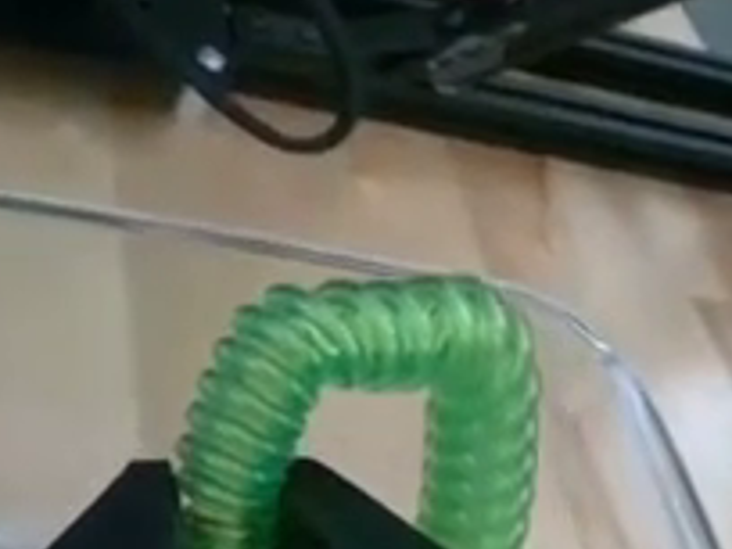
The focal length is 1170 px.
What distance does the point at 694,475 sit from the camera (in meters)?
0.417

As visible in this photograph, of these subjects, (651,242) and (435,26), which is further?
(651,242)

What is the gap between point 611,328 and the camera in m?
0.449

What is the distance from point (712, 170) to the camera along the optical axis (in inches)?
21.13

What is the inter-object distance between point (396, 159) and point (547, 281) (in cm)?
7.1

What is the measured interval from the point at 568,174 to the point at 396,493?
0.655ft

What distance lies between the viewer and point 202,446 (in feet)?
0.322

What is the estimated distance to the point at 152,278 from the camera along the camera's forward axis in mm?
357

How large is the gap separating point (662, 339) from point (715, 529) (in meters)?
0.080

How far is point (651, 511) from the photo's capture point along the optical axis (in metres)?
0.396

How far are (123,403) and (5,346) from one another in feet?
0.122

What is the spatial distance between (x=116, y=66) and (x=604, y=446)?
0.210 meters

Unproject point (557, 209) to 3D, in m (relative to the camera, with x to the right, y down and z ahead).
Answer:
(0.072, -0.025, 0.481)

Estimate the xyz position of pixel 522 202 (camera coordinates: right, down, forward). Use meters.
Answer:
(0.057, -0.028, 0.474)

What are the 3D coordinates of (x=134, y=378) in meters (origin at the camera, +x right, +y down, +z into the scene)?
(-0.067, 0.030, 0.329)

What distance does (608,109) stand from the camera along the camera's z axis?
50.9 centimetres

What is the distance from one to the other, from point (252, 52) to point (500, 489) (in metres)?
0.332

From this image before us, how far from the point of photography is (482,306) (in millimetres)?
110

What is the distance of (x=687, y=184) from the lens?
1.767 feet
